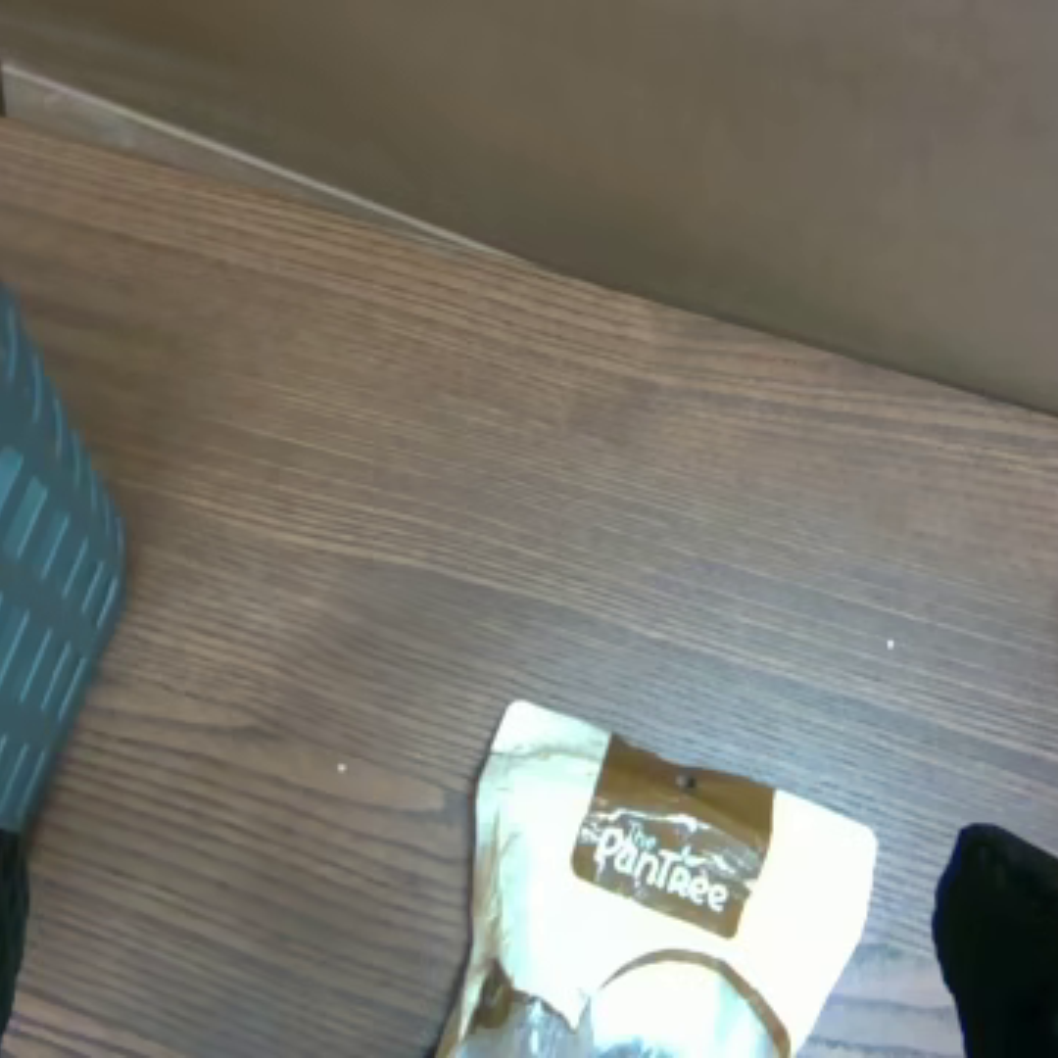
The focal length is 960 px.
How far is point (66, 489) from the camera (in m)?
0.298
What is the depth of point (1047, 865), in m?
0.082
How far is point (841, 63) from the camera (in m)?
0.348
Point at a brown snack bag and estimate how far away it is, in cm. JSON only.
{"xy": [674, 883], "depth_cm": 35.6}
